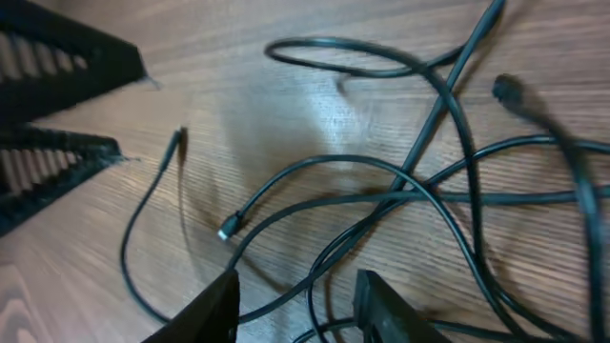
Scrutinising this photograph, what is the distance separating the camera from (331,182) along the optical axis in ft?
0.565

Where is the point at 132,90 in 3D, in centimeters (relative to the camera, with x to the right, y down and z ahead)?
(-17.9, -8.4, 32.3)

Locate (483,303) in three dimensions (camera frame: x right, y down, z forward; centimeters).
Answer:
(7.4, 5.4, 12.4)

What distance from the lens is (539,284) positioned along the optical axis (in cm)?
11.5

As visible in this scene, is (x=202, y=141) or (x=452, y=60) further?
(x=202, y=141)

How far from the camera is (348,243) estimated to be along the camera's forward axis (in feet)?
0.519

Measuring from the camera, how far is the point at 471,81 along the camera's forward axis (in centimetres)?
14.0

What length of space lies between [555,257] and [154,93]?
0.316 metres

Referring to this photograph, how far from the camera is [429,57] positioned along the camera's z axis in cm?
15.3

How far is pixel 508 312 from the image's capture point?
0.119m

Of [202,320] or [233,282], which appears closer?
[202,320]

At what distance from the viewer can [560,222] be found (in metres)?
0.115

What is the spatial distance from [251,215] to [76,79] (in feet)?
0.402

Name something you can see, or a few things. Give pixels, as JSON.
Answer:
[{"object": "cables", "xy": [410, 186]}]

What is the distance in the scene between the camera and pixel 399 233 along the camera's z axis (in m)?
0.147

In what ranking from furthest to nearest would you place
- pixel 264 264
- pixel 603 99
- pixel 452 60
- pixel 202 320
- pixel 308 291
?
pixel 264 264 > pixel 308 291 > pixel 452 60 > pixel 603 99 > pixel 202 320

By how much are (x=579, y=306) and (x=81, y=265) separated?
40.2 centimetres

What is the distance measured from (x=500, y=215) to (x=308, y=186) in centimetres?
9.6
